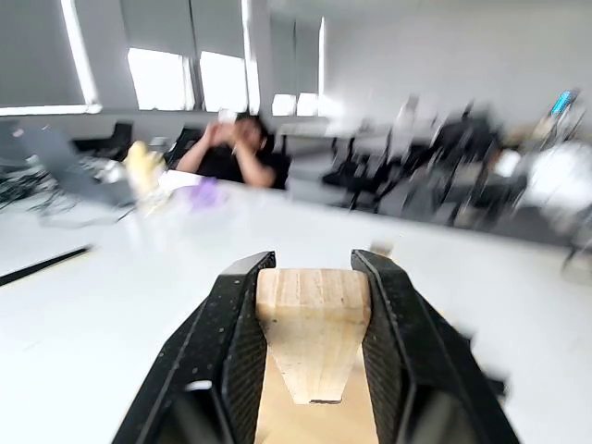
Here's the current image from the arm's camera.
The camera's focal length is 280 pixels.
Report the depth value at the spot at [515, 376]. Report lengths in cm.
Depth: 31.7 cm.
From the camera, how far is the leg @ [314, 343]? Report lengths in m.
Somewhere near 0.085 m.
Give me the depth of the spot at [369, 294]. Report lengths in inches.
That's 3.0 in.
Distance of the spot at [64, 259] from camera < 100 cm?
Yep.
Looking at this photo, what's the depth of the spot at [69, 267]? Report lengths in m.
Close to 0.530 m.
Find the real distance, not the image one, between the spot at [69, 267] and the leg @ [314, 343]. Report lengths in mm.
Roughly 632 mm.
